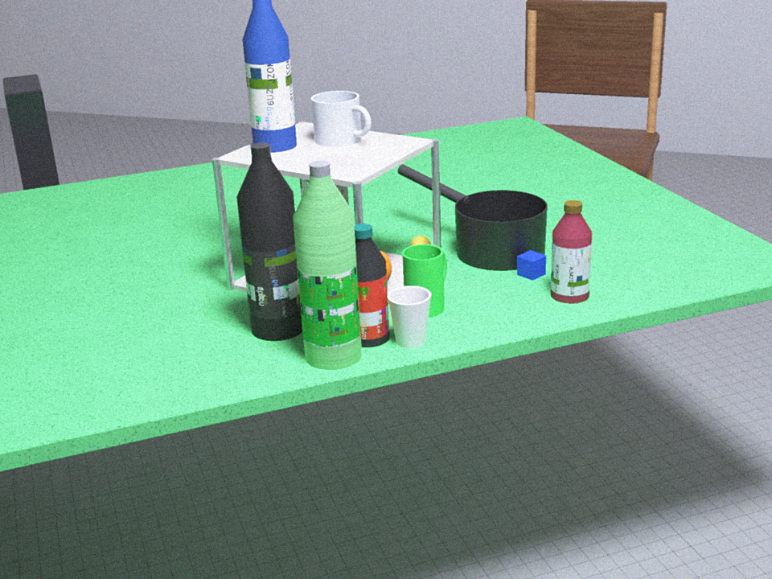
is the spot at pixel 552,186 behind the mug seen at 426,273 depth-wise Yes
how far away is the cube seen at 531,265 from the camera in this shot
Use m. 1.81 m
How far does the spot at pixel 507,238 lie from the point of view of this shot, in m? 1.83 m
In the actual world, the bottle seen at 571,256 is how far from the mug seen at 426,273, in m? 0.24 m
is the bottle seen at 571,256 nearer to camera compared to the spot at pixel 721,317 Yes
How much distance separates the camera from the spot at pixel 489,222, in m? 1.82 m
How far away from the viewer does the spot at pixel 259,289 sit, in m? 1.62 m
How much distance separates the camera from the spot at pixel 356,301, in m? 1.54 m
